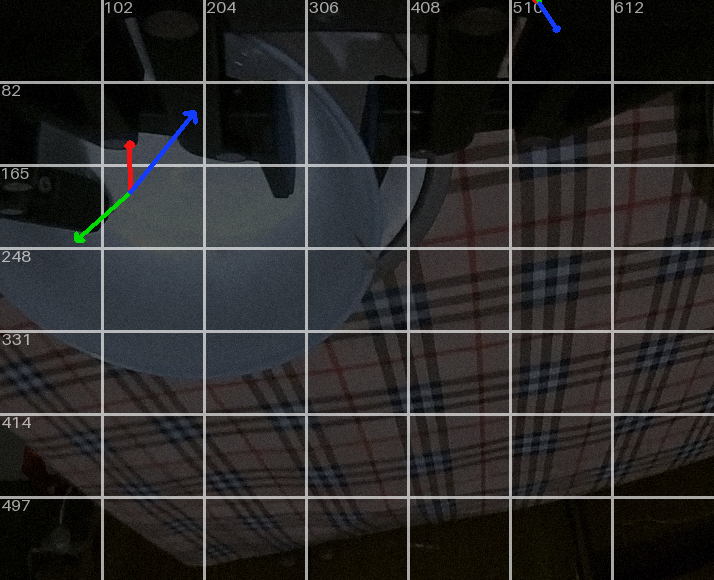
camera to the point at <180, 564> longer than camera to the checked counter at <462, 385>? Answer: Yes.
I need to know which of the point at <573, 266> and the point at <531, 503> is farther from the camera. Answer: The point at <531, 503>.
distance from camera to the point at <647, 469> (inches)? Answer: 20 in.
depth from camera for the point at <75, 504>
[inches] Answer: 31 in.
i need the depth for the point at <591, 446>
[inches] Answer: 18 in.
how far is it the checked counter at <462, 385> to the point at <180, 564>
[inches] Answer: 23 in.
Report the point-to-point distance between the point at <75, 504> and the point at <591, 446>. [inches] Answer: 33 in.
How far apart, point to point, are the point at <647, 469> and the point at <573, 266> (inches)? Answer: 14 in.
